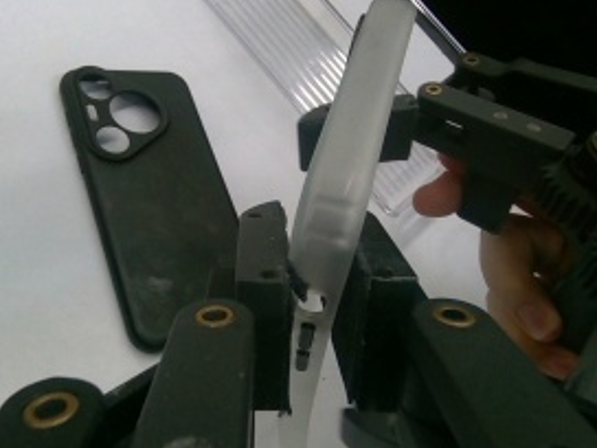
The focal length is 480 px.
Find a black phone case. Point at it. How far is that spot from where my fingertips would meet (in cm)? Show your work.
Where the fingertips would meet: at (297, 245), depth ~ 11.2 cm
Black phone case: at (156, 187), depth ~ 25.6 cm
Forward = object depth - fingertip depth = 25.6 - 11.2 = 14.4 cm
Right of the fingertips ~ -6.2 cm
Down from the fingertips ~ -2.9 cm
Straight-line distance = sqrt(forward**2 + right**2 + down**2) = sqrt(14.4**2 + (-6.2)**2 + (-2.9)**2) = 15.9 cm
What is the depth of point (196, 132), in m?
0.285
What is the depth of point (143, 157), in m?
0.261
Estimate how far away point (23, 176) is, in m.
0.237
